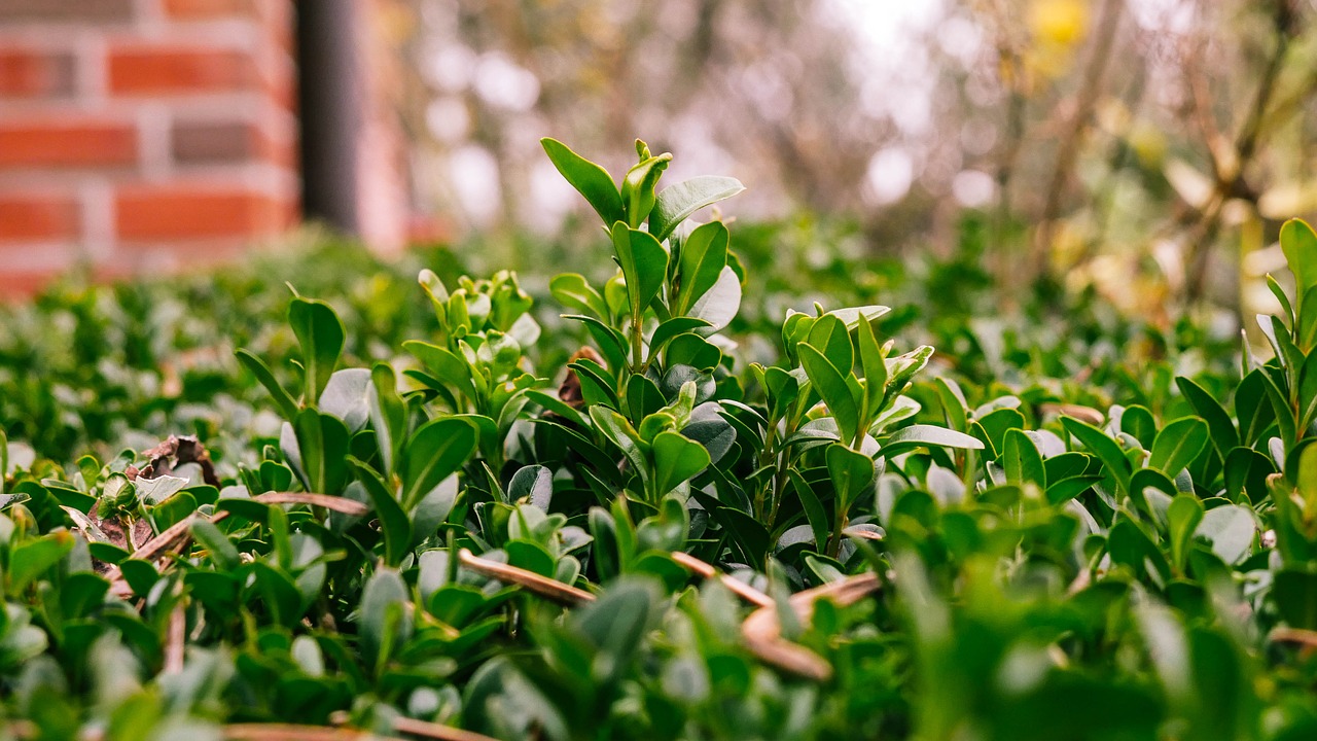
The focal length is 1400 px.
Width across the glossy green leaf at (316, 342), please. -> 1.0cm.
What is the longest measurement of the red brick at (198, 212)? -> 16.9cm.
Compute the real length of the glossy green leaf at (316, 342). -> 2.2cm.
open gripper how much for the green leaf at (384, 618)? -> 1.0cm.
Which would the camera see as farther away: the green leaf at (384, 618) or the red brick at (198, 212)? -> The red brick.
Give the 3D distance separating the glossy green leaf at (316, 342) and the red brick at (198, 212). -> 110.3cm.
